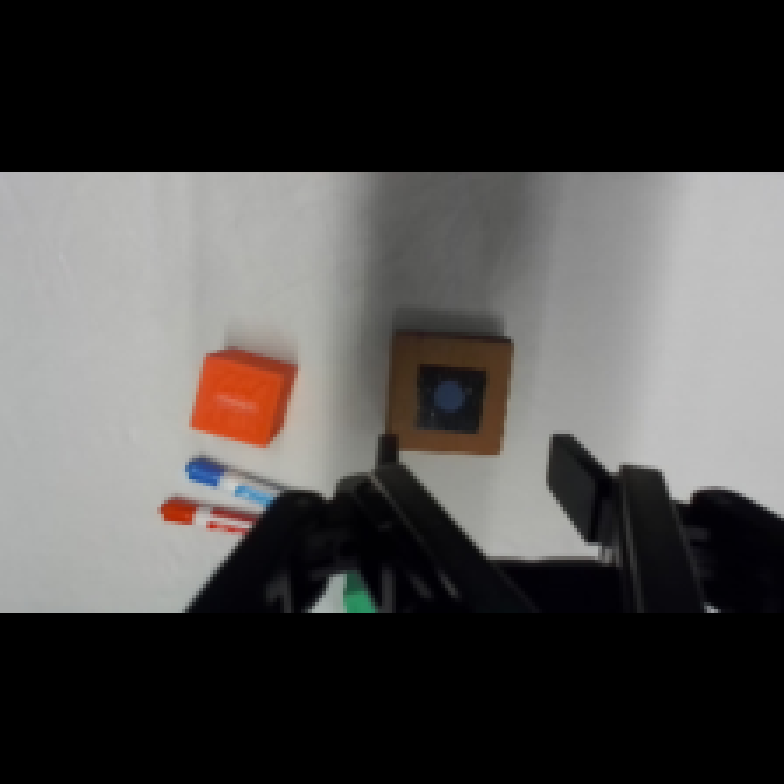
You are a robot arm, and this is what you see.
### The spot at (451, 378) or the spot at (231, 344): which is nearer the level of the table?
It's the spot at (231, 344).

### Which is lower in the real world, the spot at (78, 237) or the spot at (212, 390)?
The spot at (78, 237) is lower.

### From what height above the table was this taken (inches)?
It's 14 in up.

